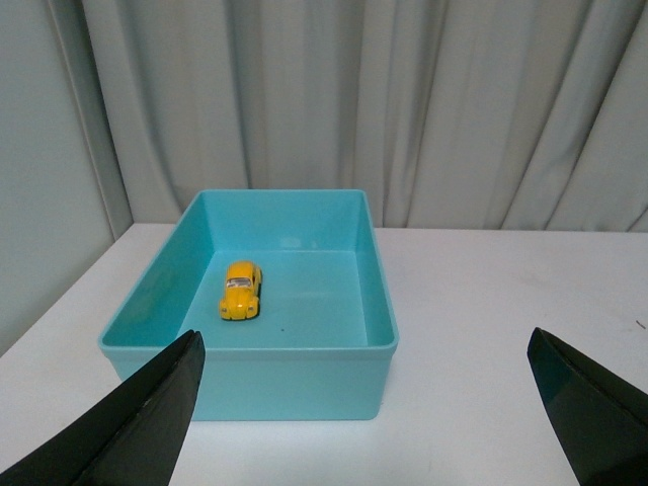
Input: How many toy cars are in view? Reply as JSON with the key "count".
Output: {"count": 1}
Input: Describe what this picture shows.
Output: A small yellow toy car sits inside a light blue bin on a white table, with grey curtains behind it and two dark gripper fingers at the lower edges.
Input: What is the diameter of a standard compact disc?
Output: A standard compact disc is 12 centimetres in diameter.
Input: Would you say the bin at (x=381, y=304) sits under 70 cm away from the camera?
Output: yes
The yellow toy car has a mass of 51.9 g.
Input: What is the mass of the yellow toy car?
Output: The yellow toy car has a mass of 51.9 g.
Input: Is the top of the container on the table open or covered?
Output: The top of the container is open.
